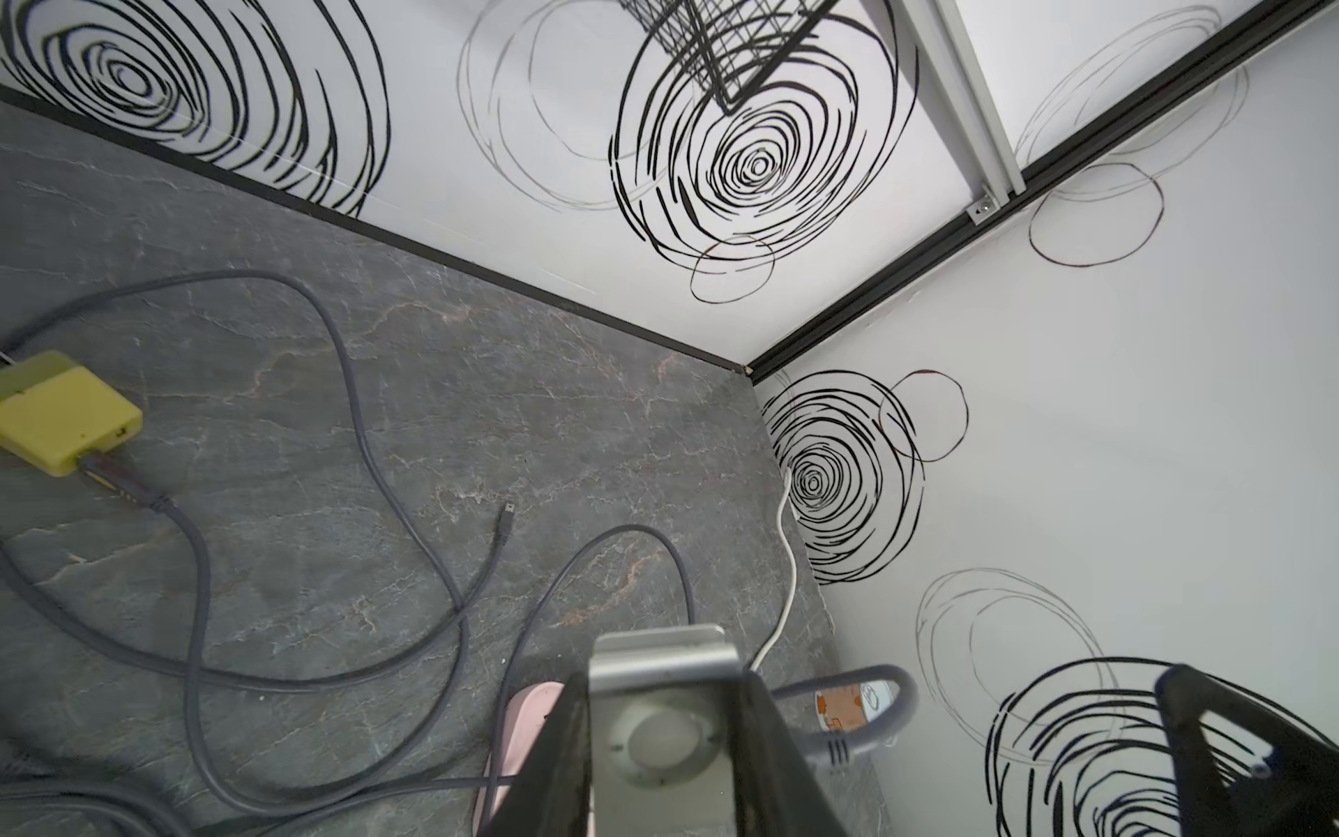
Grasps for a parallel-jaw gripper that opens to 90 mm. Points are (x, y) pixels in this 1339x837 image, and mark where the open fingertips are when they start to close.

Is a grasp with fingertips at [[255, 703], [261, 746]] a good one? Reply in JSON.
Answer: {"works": false, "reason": "misses"}

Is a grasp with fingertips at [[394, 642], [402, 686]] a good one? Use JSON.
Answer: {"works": true}

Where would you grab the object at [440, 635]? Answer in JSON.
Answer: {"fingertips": [[384, 645], [397, 691]]}

